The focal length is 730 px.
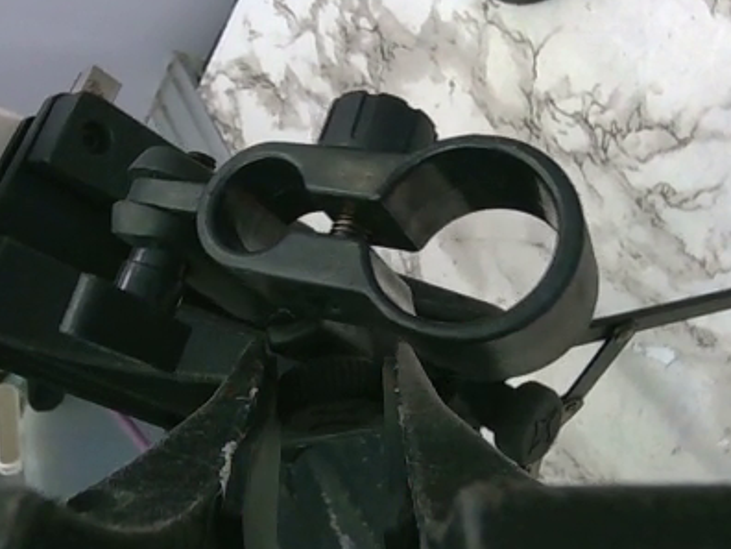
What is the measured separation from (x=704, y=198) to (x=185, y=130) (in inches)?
18.58

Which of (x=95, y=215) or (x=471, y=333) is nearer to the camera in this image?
(x=471, y=333)

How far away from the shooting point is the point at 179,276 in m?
0.116

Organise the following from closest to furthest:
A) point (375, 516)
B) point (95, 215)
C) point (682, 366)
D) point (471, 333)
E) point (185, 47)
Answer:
point (471, 333), point (95, 215), point (682, 366), point (375, 516), point (185, 47)

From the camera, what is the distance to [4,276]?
0.521 ft

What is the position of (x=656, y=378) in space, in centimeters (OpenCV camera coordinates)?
(11.9, 4.2, 29.5)

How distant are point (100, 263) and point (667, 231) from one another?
0.224 m

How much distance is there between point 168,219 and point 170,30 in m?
0.590

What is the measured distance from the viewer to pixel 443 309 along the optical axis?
17.5 centimetres

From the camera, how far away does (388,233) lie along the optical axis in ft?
0.338

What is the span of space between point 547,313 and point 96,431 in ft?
2.403

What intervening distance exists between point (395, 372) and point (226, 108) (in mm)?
505

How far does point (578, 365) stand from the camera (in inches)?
12.63

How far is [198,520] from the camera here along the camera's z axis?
63 millimetres

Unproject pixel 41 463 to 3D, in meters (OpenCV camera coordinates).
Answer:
(-0.383, 0.222, 0.858)

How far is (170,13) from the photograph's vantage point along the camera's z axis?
2.073 ft

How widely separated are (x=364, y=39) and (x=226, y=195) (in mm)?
378

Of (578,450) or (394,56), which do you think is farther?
(394,56)

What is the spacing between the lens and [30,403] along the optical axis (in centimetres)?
82.0

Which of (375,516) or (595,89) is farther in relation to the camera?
(375,516)

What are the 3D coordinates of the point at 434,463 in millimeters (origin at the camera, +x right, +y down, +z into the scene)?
(8, 22, 84)

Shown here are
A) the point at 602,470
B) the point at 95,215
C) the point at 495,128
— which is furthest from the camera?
the point at 495,128

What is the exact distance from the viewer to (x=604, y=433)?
311 millimetres
